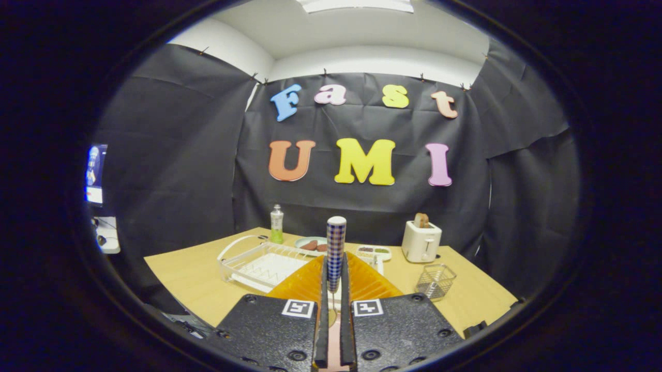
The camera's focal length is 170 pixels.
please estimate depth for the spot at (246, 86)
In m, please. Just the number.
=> 0.918
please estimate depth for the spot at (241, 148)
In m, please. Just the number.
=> 1.015
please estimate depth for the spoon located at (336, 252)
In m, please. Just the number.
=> 0.105
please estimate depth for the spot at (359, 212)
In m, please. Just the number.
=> 0.954
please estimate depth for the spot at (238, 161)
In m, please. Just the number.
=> 1.013
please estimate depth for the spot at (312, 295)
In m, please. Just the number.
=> 0.069
